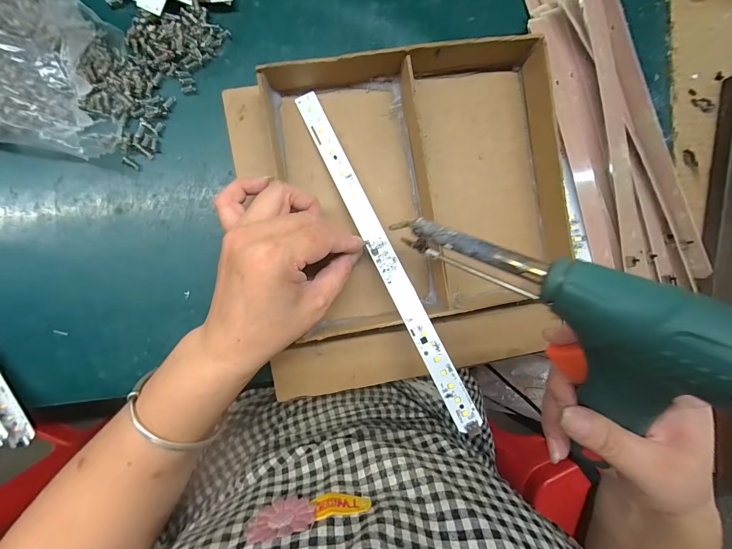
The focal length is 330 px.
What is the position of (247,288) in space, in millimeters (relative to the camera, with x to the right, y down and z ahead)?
(-67, 8, 188)

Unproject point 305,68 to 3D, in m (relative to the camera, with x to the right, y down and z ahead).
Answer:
(-0.046, -0.154, 0.248)

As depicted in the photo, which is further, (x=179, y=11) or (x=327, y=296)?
(x=179, y=11)

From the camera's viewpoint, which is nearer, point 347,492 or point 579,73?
point 347,492

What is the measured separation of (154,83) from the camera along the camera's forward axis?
0.861ft

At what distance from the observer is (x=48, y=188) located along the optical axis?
261 millimetres

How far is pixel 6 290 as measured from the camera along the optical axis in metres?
0.257

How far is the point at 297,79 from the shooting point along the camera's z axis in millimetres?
256

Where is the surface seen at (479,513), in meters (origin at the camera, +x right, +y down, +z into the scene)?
(0.067, 0.141, 0.195)

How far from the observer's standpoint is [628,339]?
0.484 feet

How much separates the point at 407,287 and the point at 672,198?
0.804ft

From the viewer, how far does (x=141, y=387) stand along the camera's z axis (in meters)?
0.223

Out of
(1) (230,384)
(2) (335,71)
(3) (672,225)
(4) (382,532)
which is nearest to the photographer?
(4) (382,532)

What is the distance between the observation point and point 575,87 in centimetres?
27.8

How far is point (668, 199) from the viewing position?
11.20 inches

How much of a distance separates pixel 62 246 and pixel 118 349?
0.093m

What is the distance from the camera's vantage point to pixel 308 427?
31.7 centimetres

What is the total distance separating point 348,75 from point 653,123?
0.833 ft

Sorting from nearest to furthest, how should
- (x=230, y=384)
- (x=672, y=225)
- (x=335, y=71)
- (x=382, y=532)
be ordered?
(x=382, y=532) < (x=230, y=384) < (x=335, y=71) < (x=672, y=225)

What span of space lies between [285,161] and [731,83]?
1.308 ft

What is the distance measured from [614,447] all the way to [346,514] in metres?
0.155

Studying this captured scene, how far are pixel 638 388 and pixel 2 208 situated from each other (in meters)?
0.439

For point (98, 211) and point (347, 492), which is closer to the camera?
point (347, 492)
